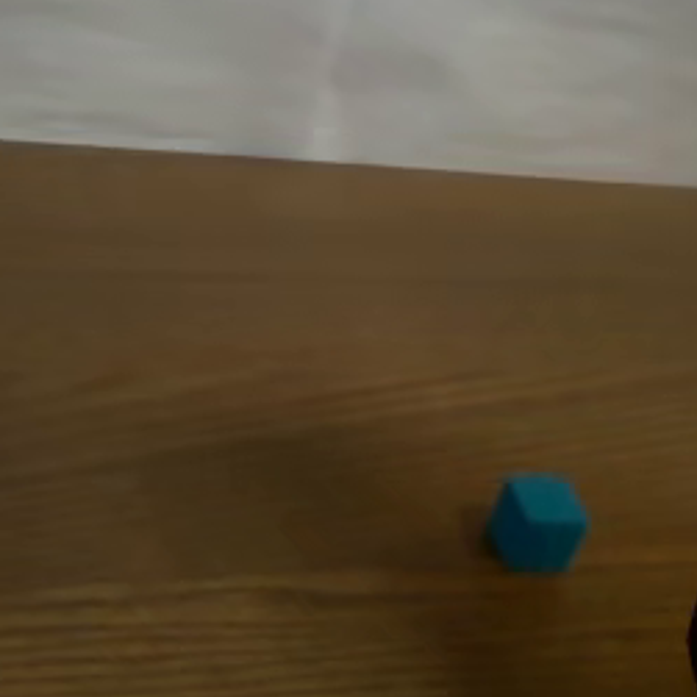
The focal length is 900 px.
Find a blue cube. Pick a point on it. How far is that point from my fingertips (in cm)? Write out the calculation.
Where the fingertips would meet: pixel (250, 607), depth ≈ 9.6 cm
Blue cube: pixel (537, 523), depth ≈ 34.4 cm
Ahead = object depth - fingertip depth = 34.4 - 9.6 = 24.8 cm
Right of the fingertips ≈ 11.0 cm
Down from the fingertips ≈ 6.0 cm
Total distance = √(ahead² + right² + down²) = √(24.8² + 11.0² + 6.0²) = 27.8 cm
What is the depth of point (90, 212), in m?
0.547
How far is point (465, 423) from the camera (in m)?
0.431
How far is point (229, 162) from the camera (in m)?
0.649
